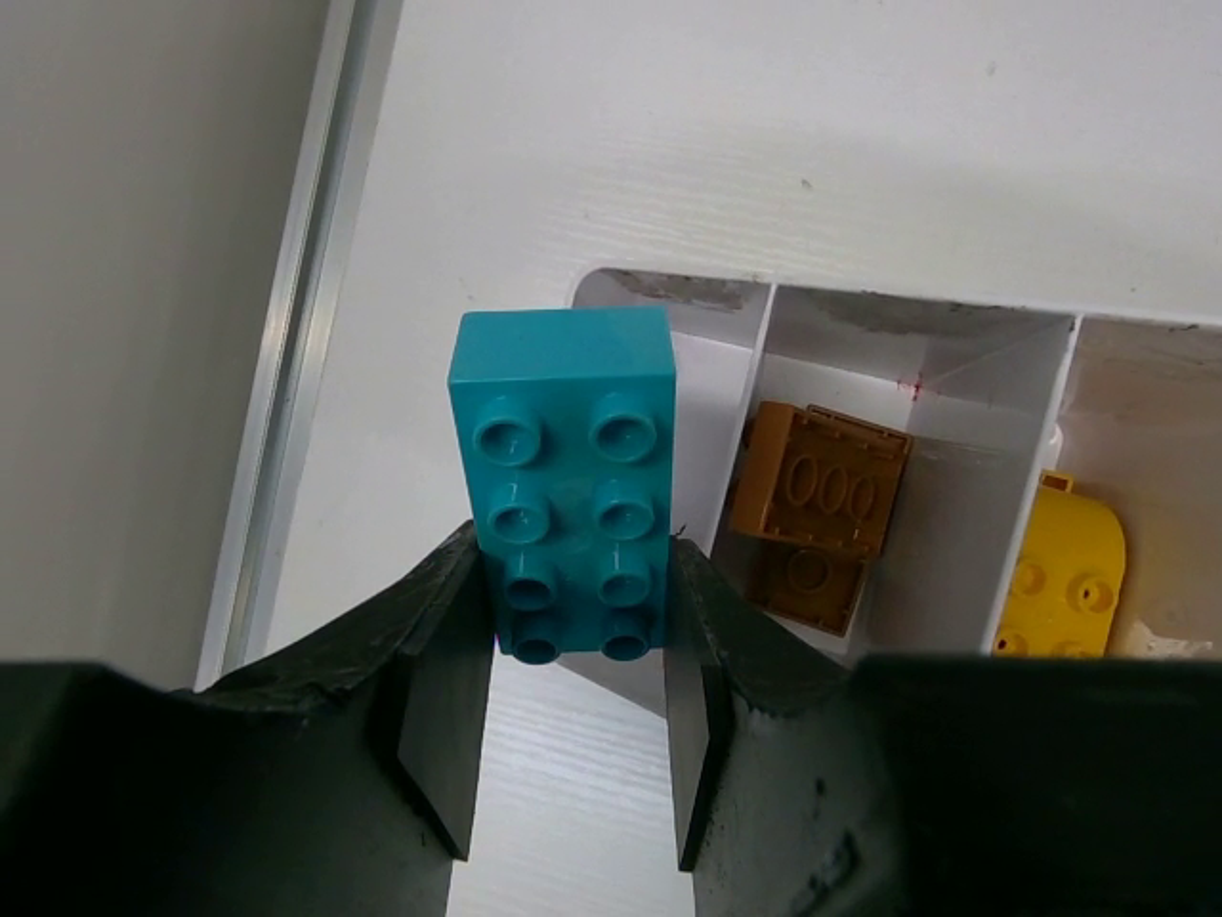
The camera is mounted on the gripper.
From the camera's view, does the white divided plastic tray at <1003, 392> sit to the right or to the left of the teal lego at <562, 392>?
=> right
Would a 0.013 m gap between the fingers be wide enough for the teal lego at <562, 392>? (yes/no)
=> no
